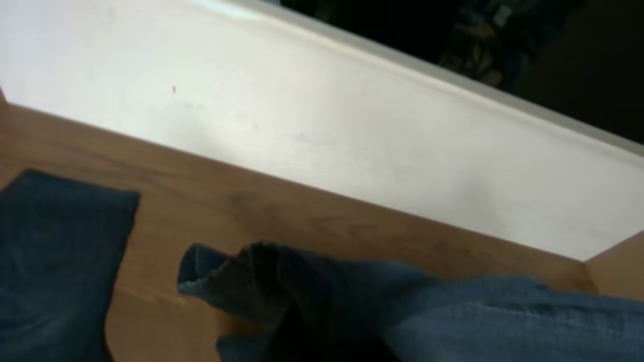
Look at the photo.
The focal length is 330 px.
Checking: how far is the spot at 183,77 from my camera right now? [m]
Close to 0.646 meters.

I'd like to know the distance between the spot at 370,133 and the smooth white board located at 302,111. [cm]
That's roughly 15.6 centimeters.

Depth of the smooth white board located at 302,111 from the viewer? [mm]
About 685 millimeters.

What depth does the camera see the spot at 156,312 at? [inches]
I'd say 21.3 inches.

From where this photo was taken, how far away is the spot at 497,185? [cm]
The camera is 80.7 centimeters from the spot at 497,185.

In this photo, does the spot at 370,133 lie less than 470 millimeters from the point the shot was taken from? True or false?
false

